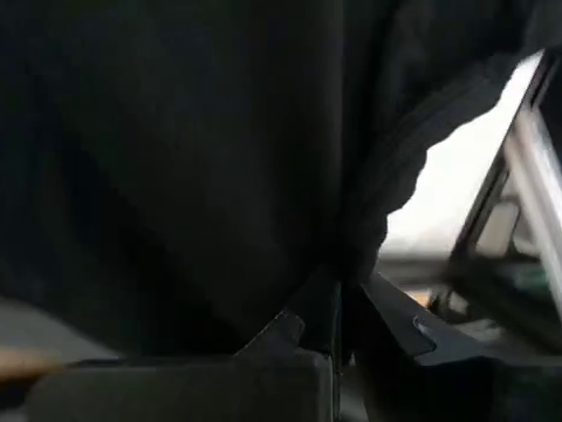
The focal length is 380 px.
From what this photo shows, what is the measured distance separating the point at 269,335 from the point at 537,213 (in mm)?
236

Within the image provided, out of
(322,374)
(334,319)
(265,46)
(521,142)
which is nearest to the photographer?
(322,374)

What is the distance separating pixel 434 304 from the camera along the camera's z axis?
0.249 metres

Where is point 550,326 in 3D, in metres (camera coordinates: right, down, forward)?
(0.164, 0.070, 0.216)

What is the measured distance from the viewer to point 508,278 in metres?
0.247

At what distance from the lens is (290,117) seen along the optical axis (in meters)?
0.125

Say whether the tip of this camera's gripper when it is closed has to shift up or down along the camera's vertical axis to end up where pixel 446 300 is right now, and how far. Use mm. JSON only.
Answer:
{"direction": "down", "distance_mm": 41}

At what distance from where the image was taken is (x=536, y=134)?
22.6 centimetres

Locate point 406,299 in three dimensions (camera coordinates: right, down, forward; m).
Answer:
(0.026, 0.018, 0.077)

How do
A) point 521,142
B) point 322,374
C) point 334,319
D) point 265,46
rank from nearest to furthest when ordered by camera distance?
point 322,374, point 334,319, point 265,46, point 521,142

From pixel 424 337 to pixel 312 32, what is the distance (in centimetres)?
10.0

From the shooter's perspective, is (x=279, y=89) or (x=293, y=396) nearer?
(x=293, y=396)

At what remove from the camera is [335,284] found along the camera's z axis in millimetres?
88

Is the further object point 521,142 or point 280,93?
point 521,142

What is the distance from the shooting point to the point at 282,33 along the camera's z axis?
0.121 metres

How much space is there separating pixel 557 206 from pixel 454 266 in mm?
74

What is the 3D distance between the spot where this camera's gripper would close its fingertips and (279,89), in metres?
0.065

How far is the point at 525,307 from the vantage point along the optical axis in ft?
0.755

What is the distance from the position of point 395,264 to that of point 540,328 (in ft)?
0.318

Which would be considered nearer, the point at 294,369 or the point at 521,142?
the point at 294,369

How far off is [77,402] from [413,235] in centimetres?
21.3

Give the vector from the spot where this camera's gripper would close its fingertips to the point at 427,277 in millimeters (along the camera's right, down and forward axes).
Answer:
(80, 24, 137)

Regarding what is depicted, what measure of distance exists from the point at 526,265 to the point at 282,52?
22.8 centimetres

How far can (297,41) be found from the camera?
0.122m

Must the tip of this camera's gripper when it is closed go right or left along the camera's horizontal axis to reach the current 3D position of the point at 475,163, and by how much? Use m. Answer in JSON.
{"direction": "right", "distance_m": 0.100}

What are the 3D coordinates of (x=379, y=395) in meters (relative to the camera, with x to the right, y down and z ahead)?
(0.019, 0.035, 0.071)

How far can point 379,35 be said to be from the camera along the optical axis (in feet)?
0.437
